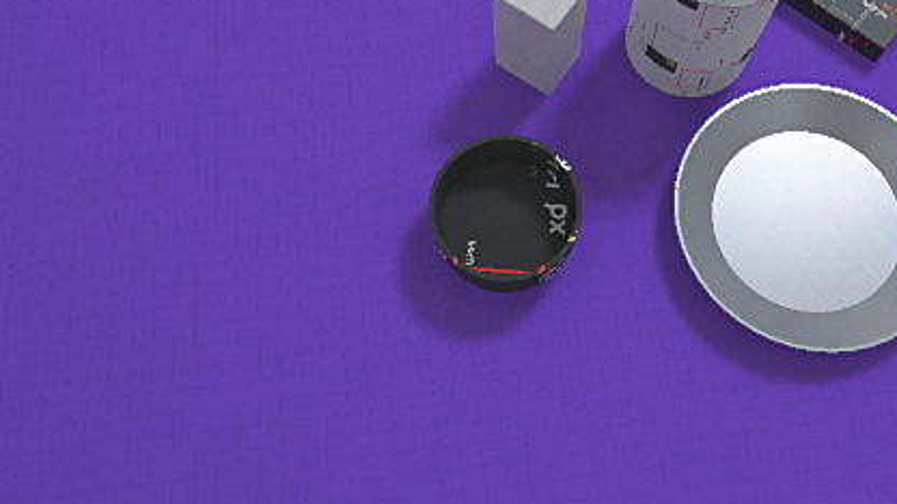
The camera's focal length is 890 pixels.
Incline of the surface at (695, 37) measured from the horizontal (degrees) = 90
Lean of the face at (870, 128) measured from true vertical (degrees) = 56
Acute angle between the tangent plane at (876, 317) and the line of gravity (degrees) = 56
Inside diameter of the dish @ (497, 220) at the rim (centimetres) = 7.6
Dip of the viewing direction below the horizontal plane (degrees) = 74
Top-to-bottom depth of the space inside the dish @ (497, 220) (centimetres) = 2.9
